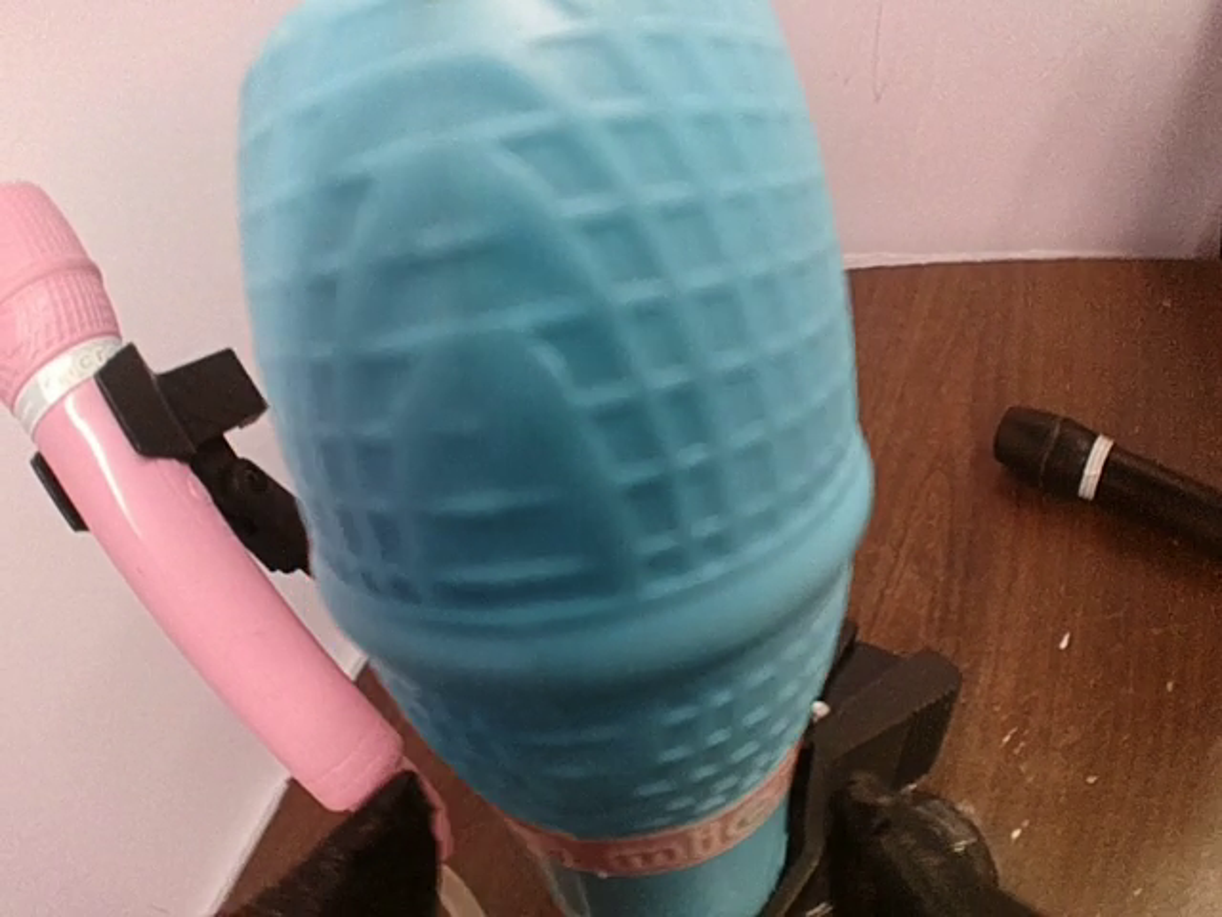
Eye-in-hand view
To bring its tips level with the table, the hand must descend 24 centimetres.
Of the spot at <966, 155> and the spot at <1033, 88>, the spot at <966, 155> is lower.
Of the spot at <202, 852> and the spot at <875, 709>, the spot at <875, 709> is higher.
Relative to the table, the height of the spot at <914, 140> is 10 centimetres.
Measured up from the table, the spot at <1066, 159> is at 6 centimetres.
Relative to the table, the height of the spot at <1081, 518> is 0 centimetres.
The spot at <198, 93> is 46 centimetres above the table.
